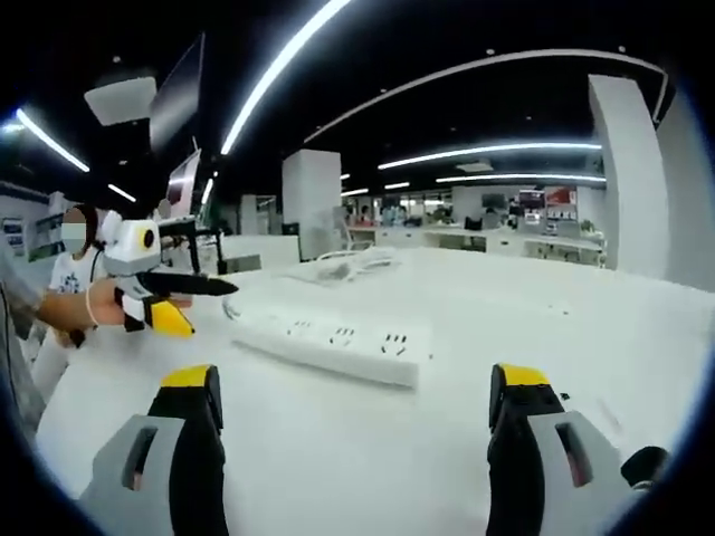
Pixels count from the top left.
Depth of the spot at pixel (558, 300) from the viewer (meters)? Depth: 0.283 m.
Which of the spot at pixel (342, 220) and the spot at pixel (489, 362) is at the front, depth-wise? The spot at pixel (489, 362) is closer.
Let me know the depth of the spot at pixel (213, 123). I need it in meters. Close to 2.862 m.
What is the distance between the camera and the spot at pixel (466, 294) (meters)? Looks like 0.371 m.
